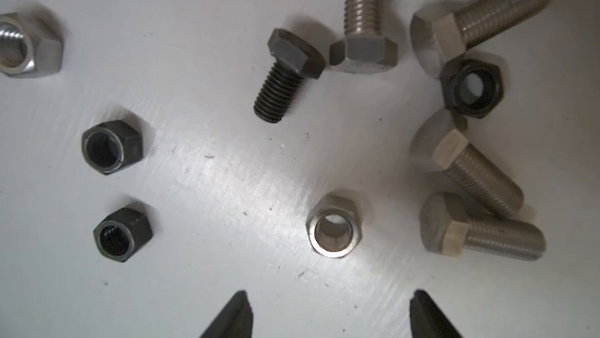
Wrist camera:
How far sideways must you move the gripper to be aligned with the silver nut located at (x=334, y=224)? I need it in cm. Answer: 0.4 to the right
For alignment with the silver screws located at (x=486, y=233), is a left correction of the hand required? Return a boolean. Answer: false
How far to go forward till I'm level with the silver screws located at (x=486, y=233)? I need it in cm. Just the number. Answer: 3.1
Moving forward 2 centimetres along where it's aimed, does the hand stay short of the silver nut located at (x=334, y=224)? Return a boolean. Answer: true
